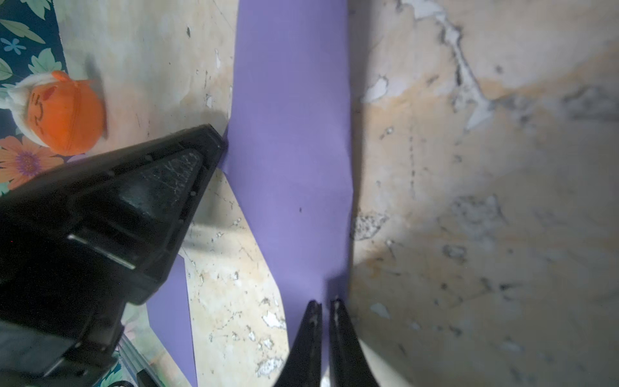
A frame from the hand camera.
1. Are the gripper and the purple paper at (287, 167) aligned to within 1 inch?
No.
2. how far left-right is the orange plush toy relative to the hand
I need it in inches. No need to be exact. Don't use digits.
Left: twelve inches.
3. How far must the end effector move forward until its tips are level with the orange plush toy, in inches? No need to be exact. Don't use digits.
Eight inches.
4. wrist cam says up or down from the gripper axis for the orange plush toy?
Up.
